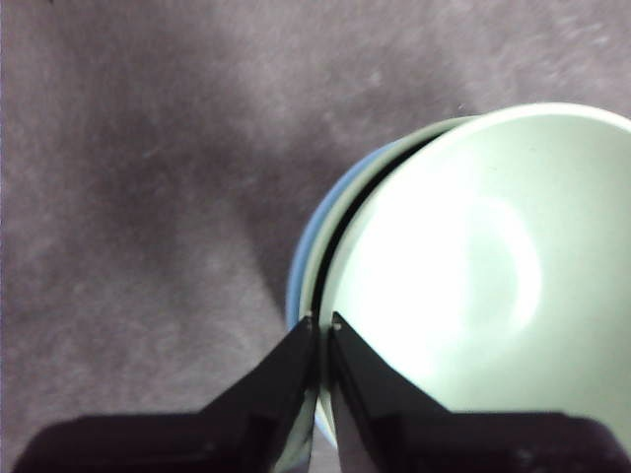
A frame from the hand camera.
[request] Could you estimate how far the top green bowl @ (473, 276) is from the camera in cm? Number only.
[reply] 17.7
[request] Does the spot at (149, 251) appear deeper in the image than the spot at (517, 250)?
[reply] Yes.
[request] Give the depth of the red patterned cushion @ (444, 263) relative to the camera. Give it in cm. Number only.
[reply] No red patterned cushion in view.
